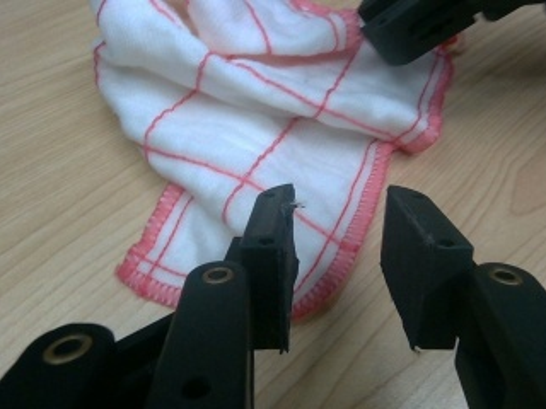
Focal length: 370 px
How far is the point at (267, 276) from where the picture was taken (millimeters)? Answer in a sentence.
From the viewpoint of this photo, the point at (267, 276) is 76 mm away.
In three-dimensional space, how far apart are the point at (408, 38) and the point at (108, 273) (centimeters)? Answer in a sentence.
Going straight from the point at (408, 38) to the point at (108, 273) covers 14.7 cm.
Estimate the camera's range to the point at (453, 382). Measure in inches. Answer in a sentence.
Looking through the camera, the point at (453, 382) is about 4.3 in away.
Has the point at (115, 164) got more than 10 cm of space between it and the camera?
Yes.
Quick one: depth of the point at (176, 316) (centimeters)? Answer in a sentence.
Measured from the camera, the point at (176, 316) is 6.2 cm away.
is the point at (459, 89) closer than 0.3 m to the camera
Yes.
